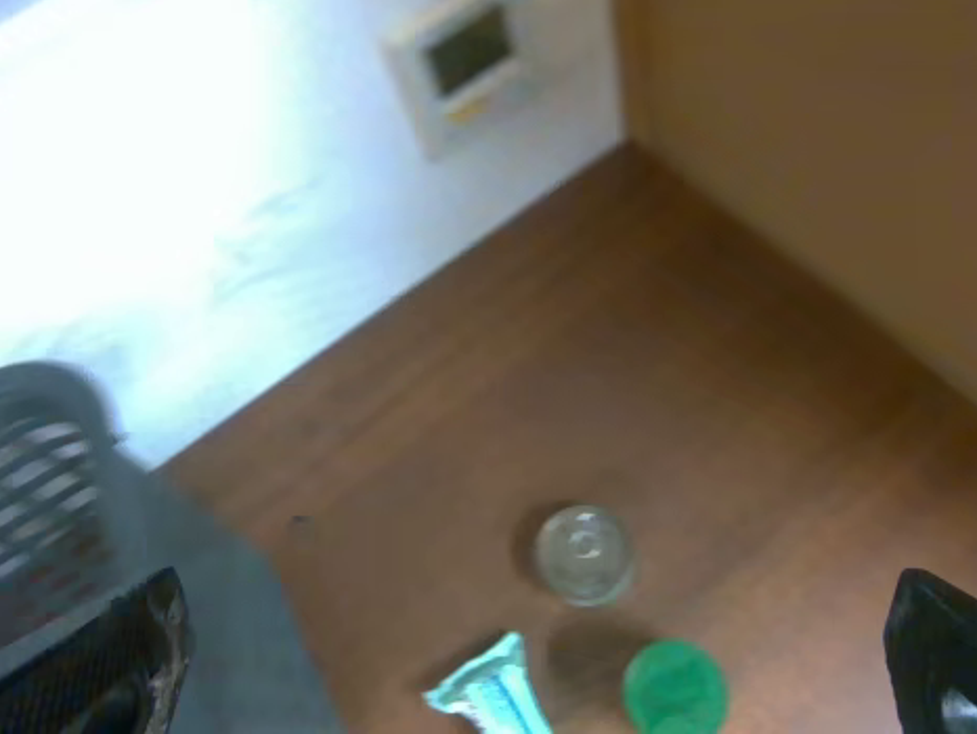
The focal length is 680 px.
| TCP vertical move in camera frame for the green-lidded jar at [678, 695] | Down. |
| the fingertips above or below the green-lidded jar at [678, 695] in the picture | Above. |
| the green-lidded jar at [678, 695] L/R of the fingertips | Right. |
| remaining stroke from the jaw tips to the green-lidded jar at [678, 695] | 9 inches. |
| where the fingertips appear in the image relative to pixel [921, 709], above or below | Above. |
